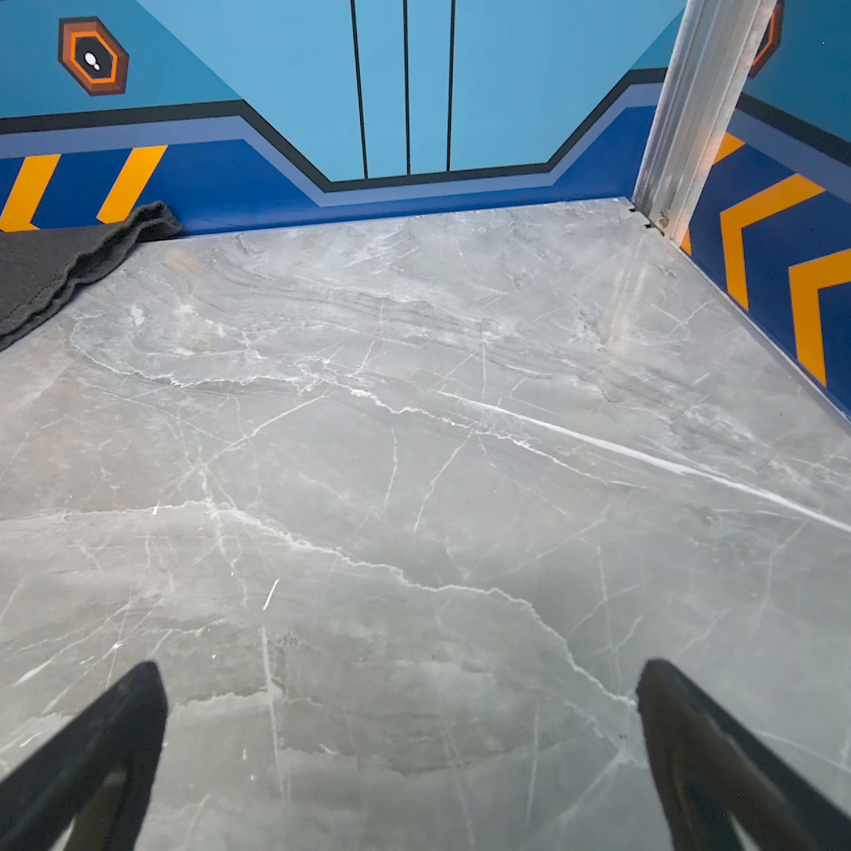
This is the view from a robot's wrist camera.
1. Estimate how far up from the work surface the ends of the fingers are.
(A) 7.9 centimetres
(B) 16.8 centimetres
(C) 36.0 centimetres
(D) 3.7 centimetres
A
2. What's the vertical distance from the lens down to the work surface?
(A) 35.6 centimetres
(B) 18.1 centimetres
B
